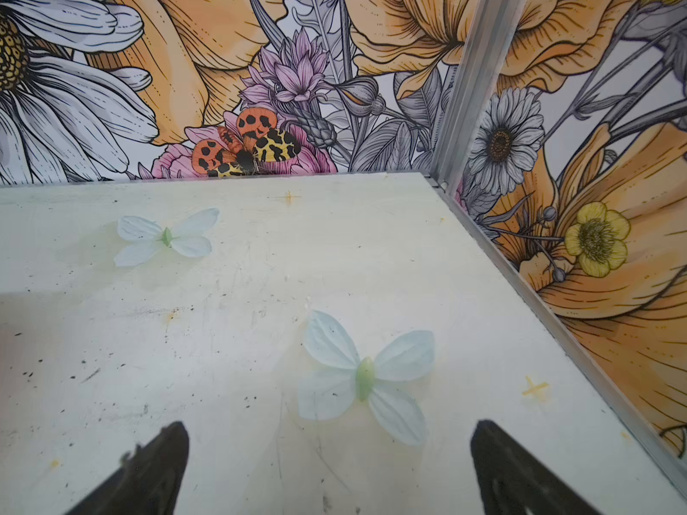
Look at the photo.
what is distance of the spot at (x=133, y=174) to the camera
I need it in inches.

The spot at (x=133, y=174) has a depth from the camera of 15.5 inches.

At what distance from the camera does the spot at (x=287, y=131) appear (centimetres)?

The distance between the lens and the spot at (x=287, y=131) is 40.8 centimetres.

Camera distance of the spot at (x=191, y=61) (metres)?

From the viewpoint of this photo, the spot at (x=191, y=61) is 0.335 metres away.

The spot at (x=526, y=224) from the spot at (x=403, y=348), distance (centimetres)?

The spot at (x=526, y=224) and the spot at (x=403, y=348) are 24.5 centimetres apart.

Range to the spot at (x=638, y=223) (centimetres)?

The spot at (x=638, y=223) appears at a camera distance of 25.3 centimetres.

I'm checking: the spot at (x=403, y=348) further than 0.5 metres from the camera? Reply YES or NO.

NO.

